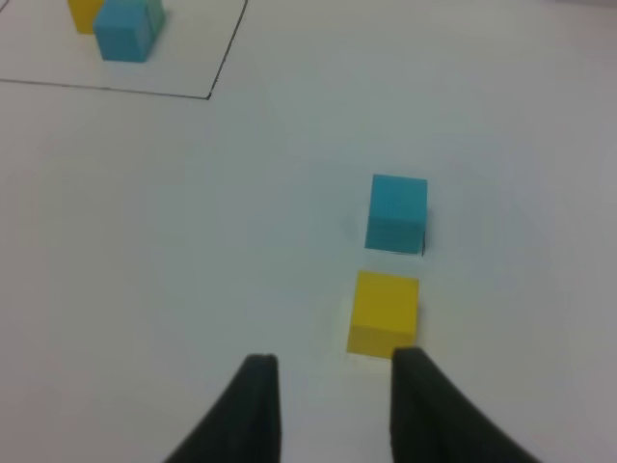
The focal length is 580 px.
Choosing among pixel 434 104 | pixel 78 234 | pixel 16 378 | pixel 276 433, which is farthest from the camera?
pixel 434 104

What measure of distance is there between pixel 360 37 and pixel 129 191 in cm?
30.1

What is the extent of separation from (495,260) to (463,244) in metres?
0.026

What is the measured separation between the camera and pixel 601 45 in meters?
0.599

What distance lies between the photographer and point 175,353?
15.25 inches

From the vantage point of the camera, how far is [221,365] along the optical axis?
38.1 centimetres

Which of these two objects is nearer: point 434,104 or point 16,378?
point 16,378

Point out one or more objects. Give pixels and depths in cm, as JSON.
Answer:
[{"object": "template", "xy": [183, 72], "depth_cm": 58.2}, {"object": "yellow block", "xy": [385, 313], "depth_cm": 36.4}, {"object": "sky-blue block", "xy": [395, 213], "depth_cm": 41.1}]

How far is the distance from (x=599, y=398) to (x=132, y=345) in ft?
0.985

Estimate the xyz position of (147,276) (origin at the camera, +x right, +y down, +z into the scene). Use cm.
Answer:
(-11.6, 3.0, 42.7)

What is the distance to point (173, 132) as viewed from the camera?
528mm

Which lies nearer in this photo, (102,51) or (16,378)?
(16,378)

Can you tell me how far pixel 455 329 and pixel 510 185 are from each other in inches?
5.85

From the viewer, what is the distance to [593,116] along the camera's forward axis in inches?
20.87

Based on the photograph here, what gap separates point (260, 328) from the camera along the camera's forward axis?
39.9 centimetres

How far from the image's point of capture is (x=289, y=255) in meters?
0.438

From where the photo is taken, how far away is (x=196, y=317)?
1.327 ft

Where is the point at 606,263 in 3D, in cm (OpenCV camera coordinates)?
(21.9, 2.1, 42.8)
